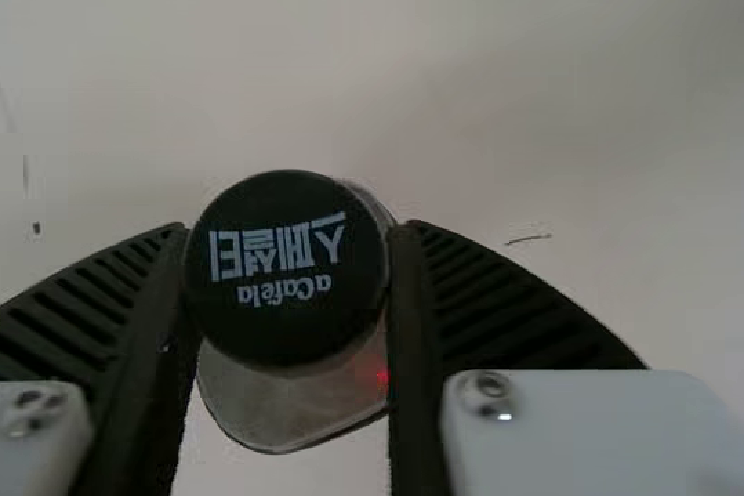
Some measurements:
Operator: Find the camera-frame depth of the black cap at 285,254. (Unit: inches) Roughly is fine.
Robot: 4 in.
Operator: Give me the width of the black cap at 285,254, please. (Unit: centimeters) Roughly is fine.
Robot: 4 cm.
